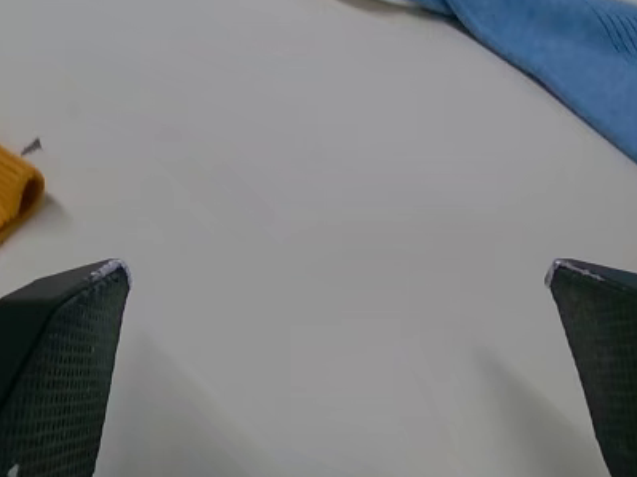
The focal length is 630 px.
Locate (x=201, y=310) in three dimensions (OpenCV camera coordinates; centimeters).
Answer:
(-2.6, 1.6, 13.6)

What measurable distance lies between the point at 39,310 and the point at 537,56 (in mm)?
197

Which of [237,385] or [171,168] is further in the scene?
[171,168]

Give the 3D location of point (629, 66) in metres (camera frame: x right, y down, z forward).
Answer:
(0.111, -0.061, 0.223)

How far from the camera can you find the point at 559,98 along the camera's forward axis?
21.3 cm

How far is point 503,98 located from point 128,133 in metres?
0.121

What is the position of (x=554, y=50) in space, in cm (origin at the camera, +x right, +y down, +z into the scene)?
(8.4, -6.7, 22.4)

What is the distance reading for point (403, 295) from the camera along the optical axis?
5.86 inches

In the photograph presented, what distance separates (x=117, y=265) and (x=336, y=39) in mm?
139

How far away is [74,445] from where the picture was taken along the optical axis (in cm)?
7.8

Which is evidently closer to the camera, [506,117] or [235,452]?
[235,452]

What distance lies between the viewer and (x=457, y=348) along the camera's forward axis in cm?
14.2

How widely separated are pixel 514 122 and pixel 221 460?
14.0cm

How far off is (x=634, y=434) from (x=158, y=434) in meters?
0.079

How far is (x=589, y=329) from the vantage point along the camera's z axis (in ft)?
0.311

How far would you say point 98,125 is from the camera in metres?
0.167

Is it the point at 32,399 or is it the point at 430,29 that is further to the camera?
the point at 430,29

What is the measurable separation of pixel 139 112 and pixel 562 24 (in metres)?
0.157

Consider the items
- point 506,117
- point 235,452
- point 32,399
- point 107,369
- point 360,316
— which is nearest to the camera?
point 32,399

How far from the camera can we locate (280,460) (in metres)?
0.119

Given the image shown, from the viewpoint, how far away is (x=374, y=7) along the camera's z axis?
231 mm

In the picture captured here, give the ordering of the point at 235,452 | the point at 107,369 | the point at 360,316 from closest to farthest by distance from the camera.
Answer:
1. the point at 107,369
2. the point at 235,452
3. the point at 360,316

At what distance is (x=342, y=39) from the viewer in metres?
0.213
